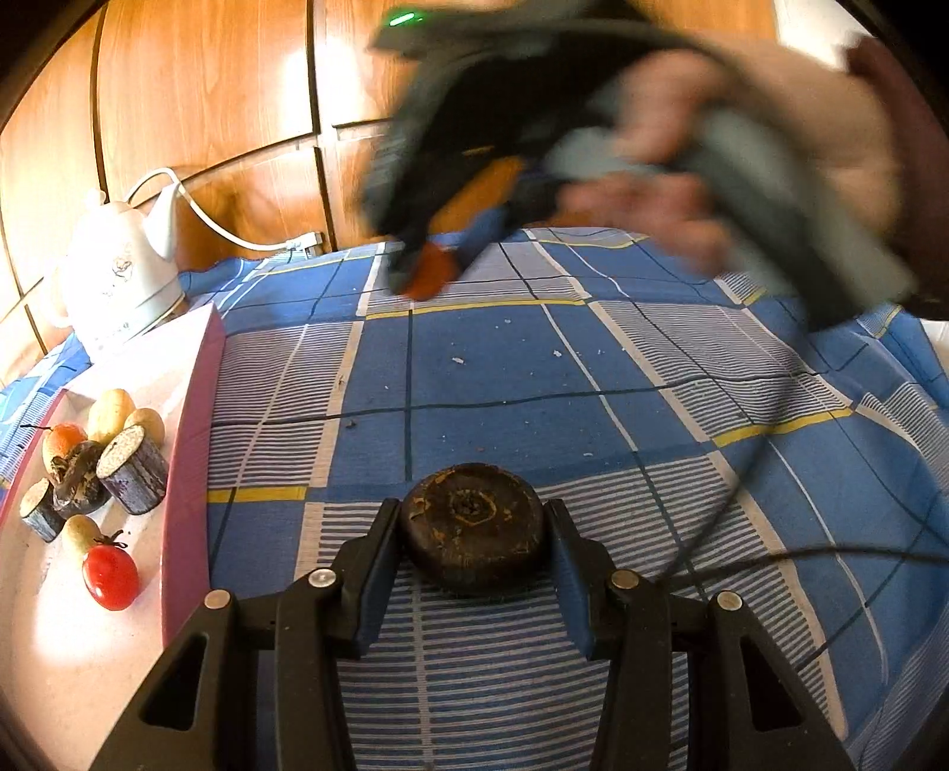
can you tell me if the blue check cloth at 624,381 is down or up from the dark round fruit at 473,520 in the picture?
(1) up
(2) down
(1)
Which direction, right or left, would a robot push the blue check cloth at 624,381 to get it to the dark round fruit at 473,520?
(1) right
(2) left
(2)
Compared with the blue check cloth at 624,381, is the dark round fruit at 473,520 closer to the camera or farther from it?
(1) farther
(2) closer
(2)
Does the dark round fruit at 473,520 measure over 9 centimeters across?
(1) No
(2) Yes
(1)
